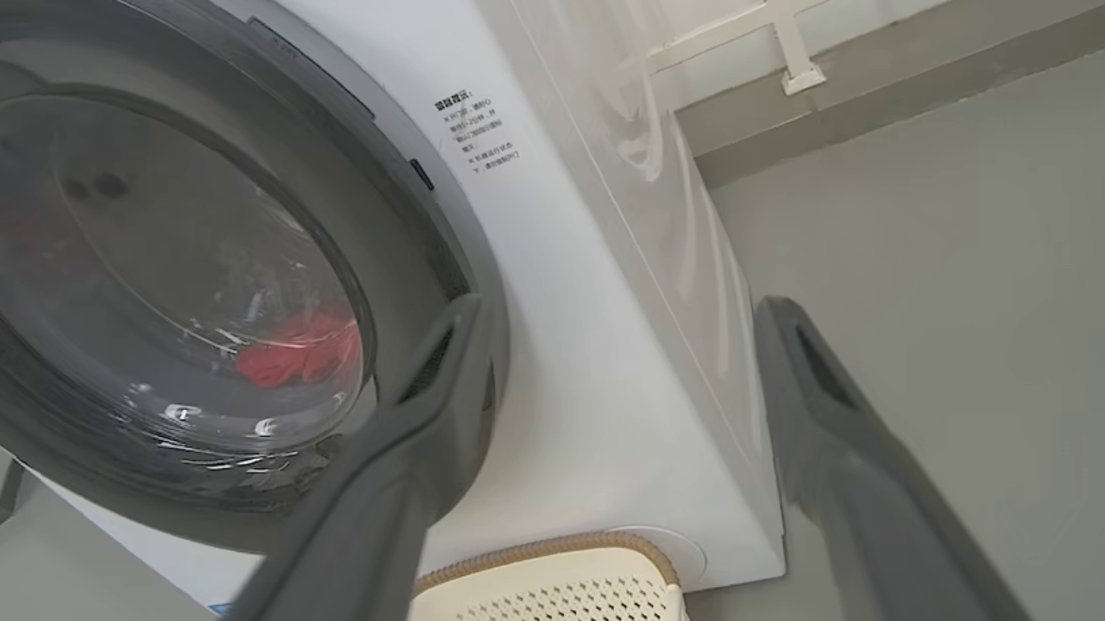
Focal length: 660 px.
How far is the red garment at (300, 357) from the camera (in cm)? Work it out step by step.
Physical size: about 5.7 cm
Edges: (288, 320), (308, 382)
Size in pixels = sqrt((308 - 288)^2 + (382 - 320)^2) = 65 px
Distance = focal length * physical size / size in pixels = 660 * 5.7 / 65 = 57.9 cm
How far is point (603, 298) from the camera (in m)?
0.426
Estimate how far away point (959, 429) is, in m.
0.644
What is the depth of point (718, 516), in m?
0.538
